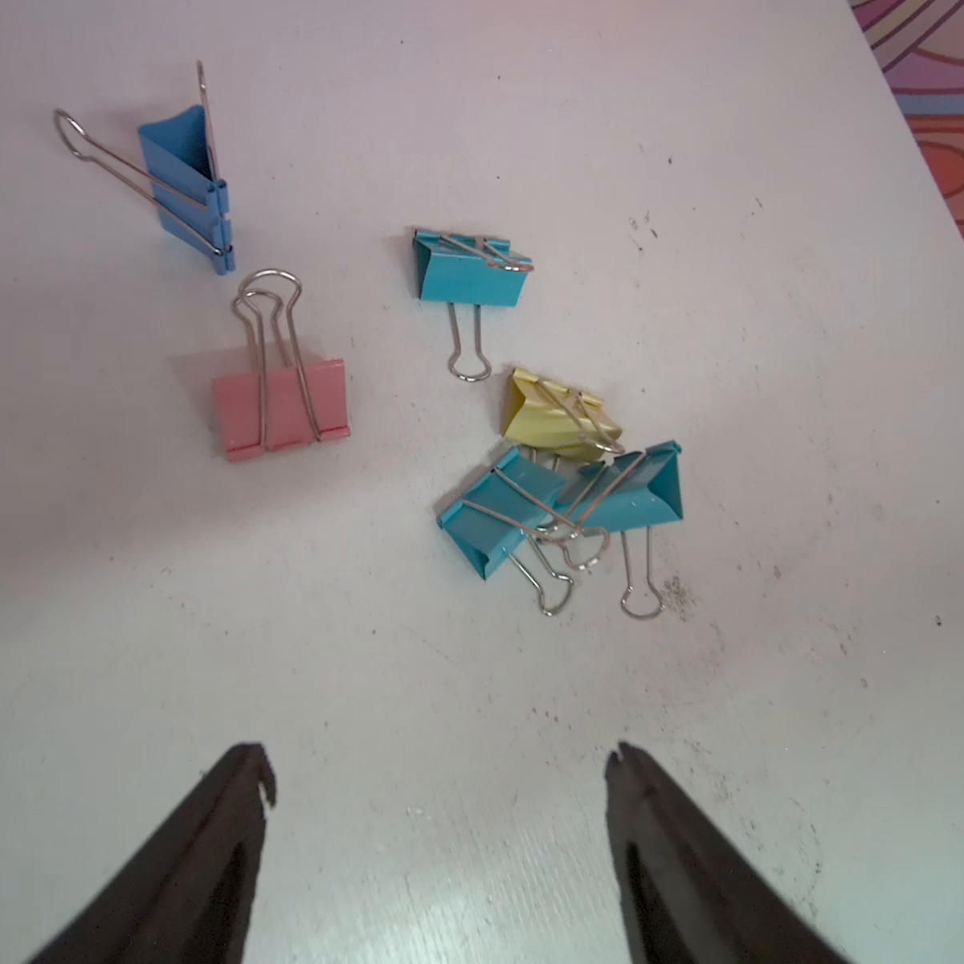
Which way does the pink metal binder clip at <282, 410> travel if it's shoved outward, away from the photo's middle, left or right?
Left.
Moving the pink metal binder clip at <282, 410> only sideways to close the gap with the yellow clip at <555, 419>, does it go left or right?
Right.
